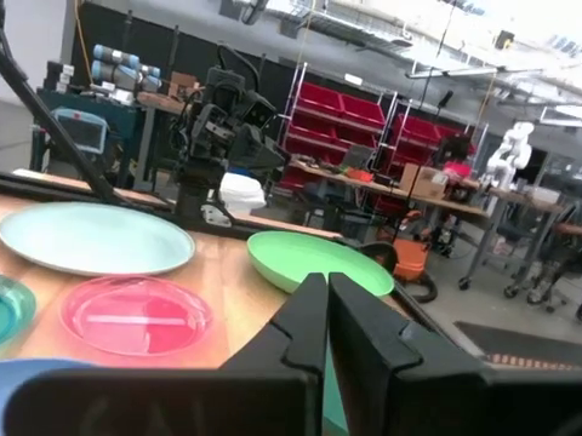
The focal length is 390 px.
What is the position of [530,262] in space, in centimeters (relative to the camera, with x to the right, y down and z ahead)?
(223.0, 41.2, 366.7)

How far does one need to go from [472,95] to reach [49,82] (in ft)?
14.902

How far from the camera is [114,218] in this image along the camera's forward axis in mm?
647

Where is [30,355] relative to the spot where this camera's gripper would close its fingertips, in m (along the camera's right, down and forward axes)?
(-0.228, 0.096, 0.215)

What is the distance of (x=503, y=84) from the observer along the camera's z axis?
15.702 feet

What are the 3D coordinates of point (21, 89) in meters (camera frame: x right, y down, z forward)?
(-0.420, -0.201, 0.604)

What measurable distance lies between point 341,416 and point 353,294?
1.022 feet

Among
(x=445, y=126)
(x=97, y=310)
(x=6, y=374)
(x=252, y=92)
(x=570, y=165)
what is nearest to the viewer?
(x=6, y=374)

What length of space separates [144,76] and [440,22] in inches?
136.59

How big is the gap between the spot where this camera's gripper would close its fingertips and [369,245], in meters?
0.719

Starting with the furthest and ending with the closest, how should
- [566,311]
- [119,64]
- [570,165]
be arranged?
[570,165] → [566,311] → [119,64]

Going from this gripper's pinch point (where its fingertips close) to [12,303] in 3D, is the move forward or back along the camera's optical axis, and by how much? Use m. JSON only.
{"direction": "forward", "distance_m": 0.266}

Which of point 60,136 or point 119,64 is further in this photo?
point 119,64

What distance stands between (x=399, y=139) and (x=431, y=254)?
1.254 metres

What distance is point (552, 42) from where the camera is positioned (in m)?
4.187

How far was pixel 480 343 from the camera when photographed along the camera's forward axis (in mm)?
2527

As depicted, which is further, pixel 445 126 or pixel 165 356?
pixel 445 126

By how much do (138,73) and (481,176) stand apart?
312.0 centimetres

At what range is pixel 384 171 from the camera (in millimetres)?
3982

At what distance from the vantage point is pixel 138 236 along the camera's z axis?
2.023 ft

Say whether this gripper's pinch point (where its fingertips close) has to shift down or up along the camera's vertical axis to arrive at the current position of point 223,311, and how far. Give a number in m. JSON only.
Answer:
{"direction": "down", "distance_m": 0.096}

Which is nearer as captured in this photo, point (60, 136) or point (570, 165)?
point (60, 136)

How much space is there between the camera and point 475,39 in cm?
454.8

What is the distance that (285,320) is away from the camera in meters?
0.075

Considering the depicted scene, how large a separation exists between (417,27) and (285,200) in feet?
8.758

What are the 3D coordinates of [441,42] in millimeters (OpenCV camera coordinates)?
(1750, -2033, 4567)

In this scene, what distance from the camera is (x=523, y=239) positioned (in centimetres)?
389.4
